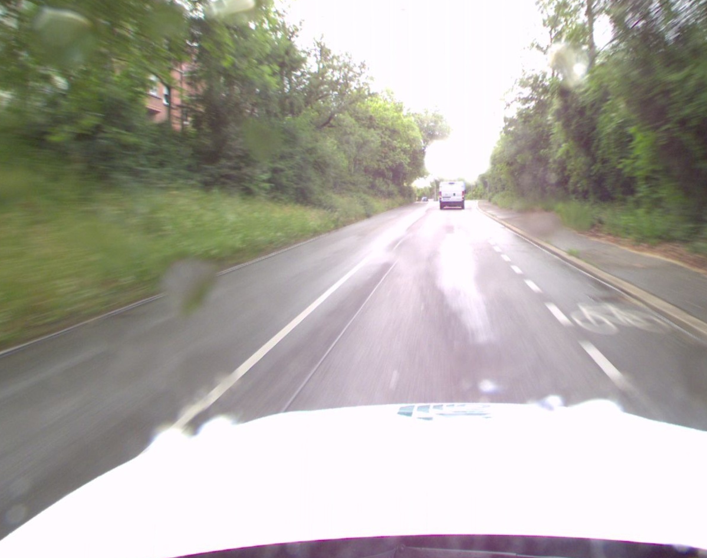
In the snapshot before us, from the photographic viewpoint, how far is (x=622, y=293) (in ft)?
25.1

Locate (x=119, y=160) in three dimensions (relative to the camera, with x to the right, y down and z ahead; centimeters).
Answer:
(-647, -340, 1699)

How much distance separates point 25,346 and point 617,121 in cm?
1392

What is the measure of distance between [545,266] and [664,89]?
13.1ft

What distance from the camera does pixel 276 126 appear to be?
2795 cm

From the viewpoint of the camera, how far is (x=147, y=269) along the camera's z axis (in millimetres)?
11334

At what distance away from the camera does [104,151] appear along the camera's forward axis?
16.2m

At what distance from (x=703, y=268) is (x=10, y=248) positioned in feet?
35.5

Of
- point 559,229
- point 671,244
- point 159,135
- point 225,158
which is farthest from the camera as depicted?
point 225,158

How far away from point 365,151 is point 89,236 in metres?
42.0

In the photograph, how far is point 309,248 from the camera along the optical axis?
17959 millimetres

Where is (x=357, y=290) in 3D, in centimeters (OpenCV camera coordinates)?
(11, 14, 908)

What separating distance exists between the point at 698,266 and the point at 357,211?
92.5 ft

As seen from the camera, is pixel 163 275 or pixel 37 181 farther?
pixel 37 181

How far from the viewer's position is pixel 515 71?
2526 cm

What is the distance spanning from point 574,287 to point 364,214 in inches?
1172

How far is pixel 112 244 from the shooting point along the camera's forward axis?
11.3 metres

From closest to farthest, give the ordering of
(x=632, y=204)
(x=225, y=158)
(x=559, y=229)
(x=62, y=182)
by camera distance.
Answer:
(x=62, y=182) → (x=632, y=204) → (x=559, y=229) → (x=225, y=158)

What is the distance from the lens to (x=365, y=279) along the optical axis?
10.1 meters

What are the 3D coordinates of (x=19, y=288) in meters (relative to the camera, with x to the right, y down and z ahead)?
(-4.33, 0.05, 8.44)

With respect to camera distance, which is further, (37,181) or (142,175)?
(142,175)

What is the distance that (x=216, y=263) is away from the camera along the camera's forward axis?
548 inches

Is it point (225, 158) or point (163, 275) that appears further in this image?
point (225, 158)
